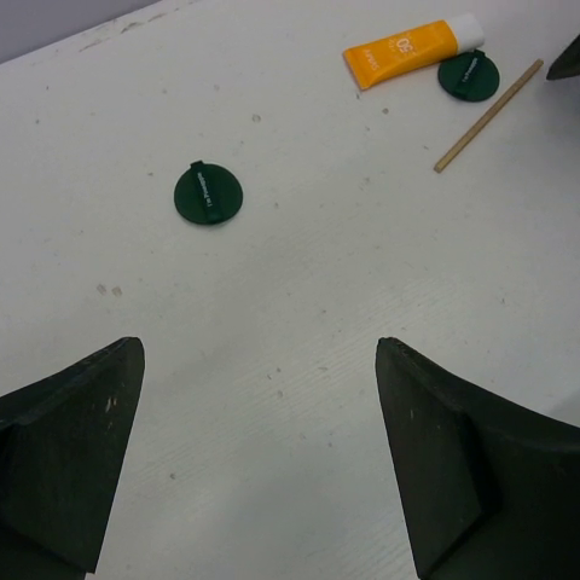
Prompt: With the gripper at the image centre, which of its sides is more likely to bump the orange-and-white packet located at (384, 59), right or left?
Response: Right

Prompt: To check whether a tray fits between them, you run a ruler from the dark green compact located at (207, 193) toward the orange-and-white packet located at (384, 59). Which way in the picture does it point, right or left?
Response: Right

